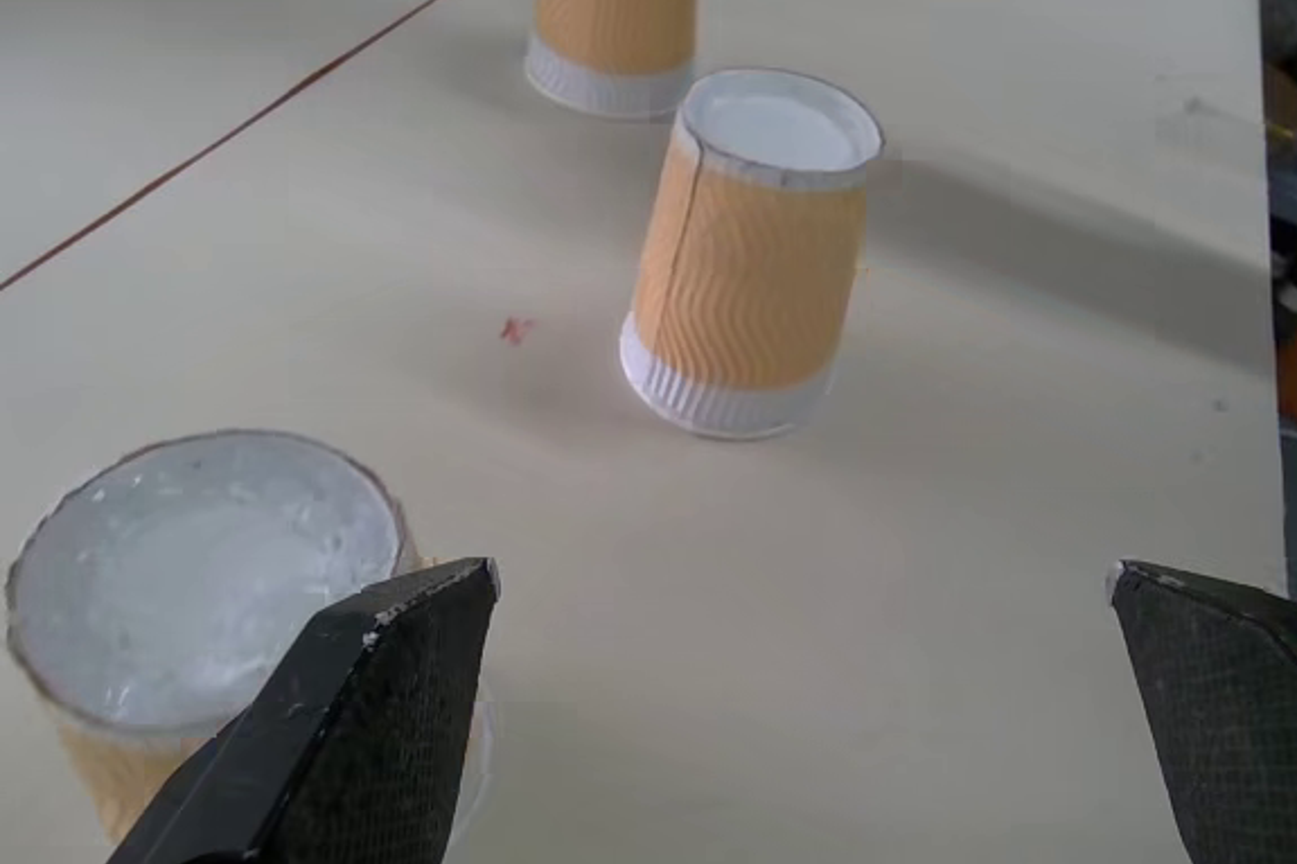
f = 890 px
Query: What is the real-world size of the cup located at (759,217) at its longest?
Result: 10.3 centimetres or so.
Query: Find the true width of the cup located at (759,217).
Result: The cup located at (759,217): about 5.8 centimetres.
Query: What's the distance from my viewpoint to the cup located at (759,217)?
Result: That's 22.3 centimetres.
